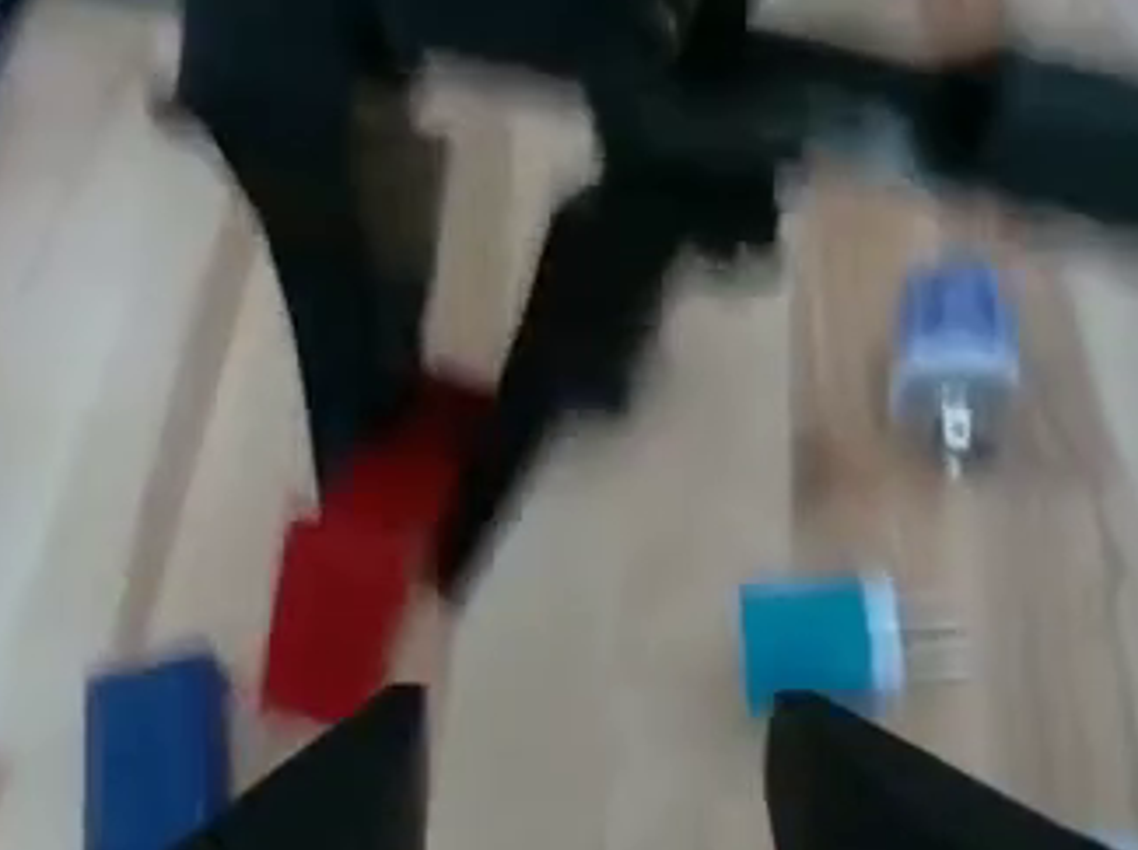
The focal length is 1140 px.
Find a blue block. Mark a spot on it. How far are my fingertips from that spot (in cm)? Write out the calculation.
Where the fingertips would meet: pixel (608, 736), depth: about 10.9 cm
Blue block: pixel (155, 722), depth: about 29.1 cm
Forward = object depth - fingertip depth = 29.1 - 10.9 = 18.2 cm
Right of the fingertips: about -9.8 cm
Down from the fingertips: about 2.8 cm
Total distance = sqrt(forward^2 + right^2 + down^2) = sqrt(18.2^2 + (-9.8)^2 + 2.8^2) = 20.9 cm
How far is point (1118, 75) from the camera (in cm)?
12.2
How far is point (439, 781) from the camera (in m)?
0.286
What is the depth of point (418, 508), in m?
0.153
